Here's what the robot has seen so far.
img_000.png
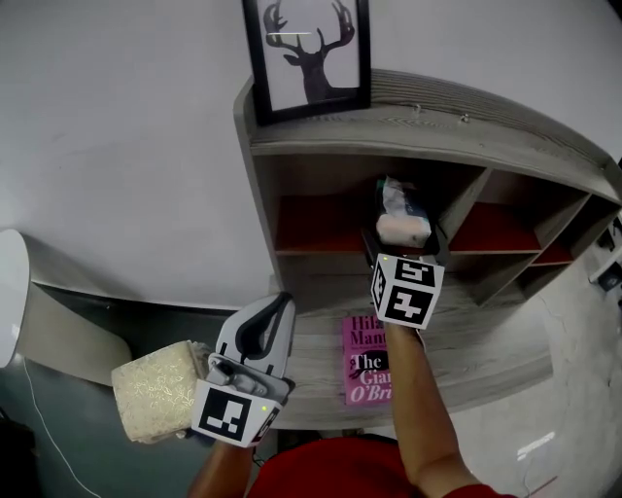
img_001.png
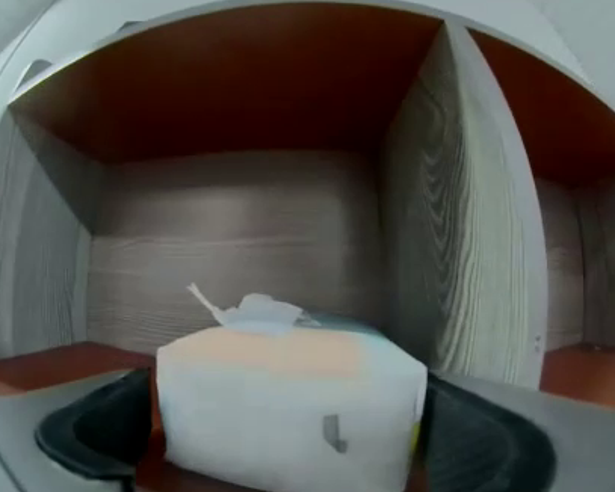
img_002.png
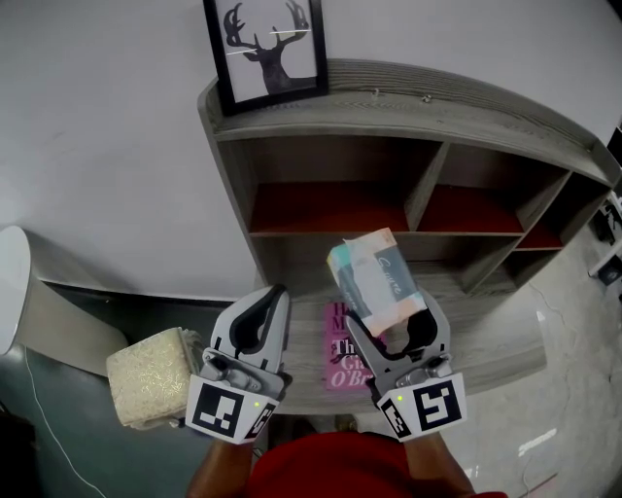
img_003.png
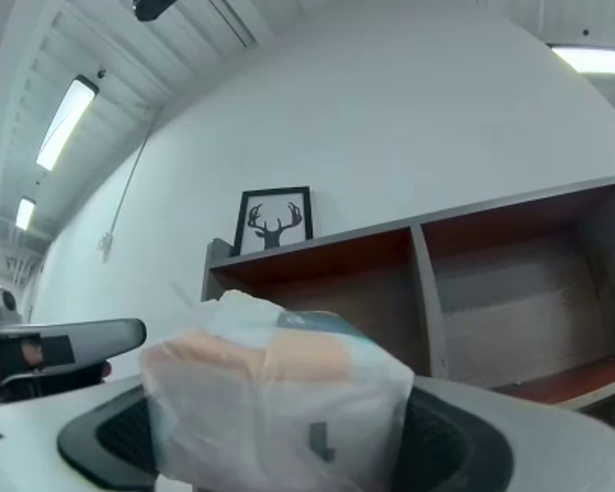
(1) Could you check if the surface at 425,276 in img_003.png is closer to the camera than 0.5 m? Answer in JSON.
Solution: {"result": true}
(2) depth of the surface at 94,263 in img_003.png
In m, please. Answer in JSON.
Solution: {"result_m": 0.964}
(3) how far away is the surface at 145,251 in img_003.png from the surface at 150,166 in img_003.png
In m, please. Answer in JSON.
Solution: {"result_m": 0.609}
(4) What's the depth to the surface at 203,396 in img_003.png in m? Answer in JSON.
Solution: {"result_m": 0.054}
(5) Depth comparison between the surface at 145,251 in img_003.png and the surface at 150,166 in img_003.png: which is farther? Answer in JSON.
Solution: {"result": "surface at 150,166 in img_003.png"}
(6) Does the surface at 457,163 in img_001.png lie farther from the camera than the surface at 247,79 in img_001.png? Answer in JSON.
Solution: {"result": false}
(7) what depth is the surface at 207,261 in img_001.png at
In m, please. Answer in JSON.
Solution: {"result_m": 0.191}
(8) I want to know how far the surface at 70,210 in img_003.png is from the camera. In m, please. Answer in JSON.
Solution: {"result_m": 1.979}
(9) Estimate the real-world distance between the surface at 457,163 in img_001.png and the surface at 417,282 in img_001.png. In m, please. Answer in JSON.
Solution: {"result_m": 0.074}
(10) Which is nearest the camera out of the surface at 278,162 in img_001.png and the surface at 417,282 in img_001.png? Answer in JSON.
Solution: {"result": "surface at 417,282 in img_001.png"}
